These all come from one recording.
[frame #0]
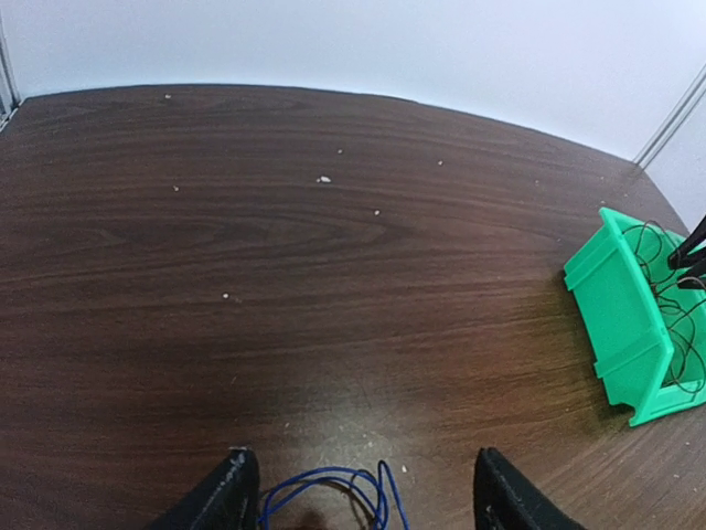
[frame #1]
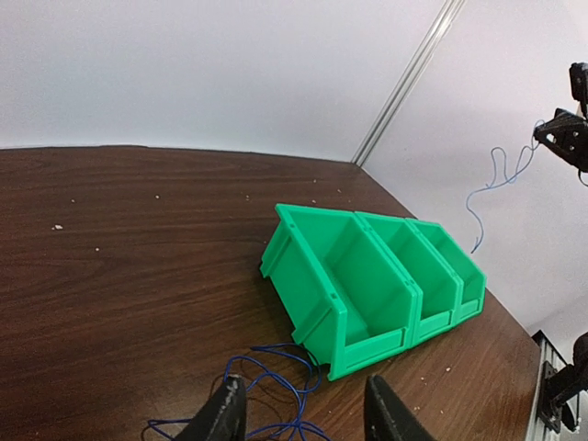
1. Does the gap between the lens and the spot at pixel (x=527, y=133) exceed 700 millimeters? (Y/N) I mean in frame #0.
N
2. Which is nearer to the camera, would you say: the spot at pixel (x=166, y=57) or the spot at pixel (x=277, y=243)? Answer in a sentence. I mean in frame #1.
Between the spot at pixel (x=166, y=57) and the spot at pixel (x=277, y=243), the one closer to the camera is the spot at pixel (x=277, y=243).
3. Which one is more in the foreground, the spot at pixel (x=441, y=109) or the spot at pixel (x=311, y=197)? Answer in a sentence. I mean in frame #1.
Comparing how far the spot at pixel (x=441, y=109) and the spot at pixel (x=311, y=197) are from the camera, the nearer is the spot at pixel (x=311, y=197).
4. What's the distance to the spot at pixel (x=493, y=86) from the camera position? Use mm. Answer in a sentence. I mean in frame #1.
The camera's distance to the spot at pixel (x=493, y=86) comes out to 620 millimeters.
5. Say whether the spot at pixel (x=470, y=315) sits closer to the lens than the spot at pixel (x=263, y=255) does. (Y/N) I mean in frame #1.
N
